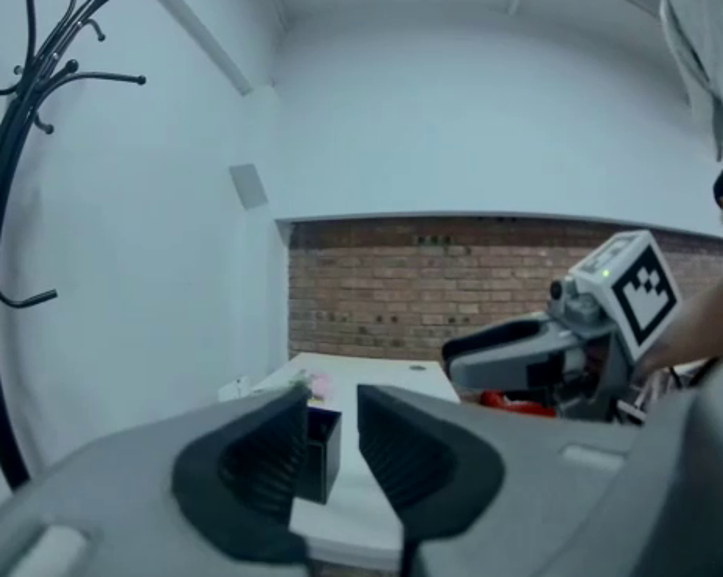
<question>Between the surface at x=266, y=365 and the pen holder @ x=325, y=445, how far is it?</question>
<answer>34.2 inches</answer>
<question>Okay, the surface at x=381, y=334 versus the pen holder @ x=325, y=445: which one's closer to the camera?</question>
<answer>the pen holder @ x=325, y=445</answer>
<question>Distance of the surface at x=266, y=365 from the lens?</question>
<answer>40.6 inches</answer>
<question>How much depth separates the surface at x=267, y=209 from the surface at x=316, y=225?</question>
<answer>8.0 inches</answer>
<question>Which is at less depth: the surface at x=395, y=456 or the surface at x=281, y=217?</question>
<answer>the surface at x=395, y=456</answer>
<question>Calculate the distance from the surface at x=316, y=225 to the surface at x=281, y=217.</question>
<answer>8.6 inches</answer>
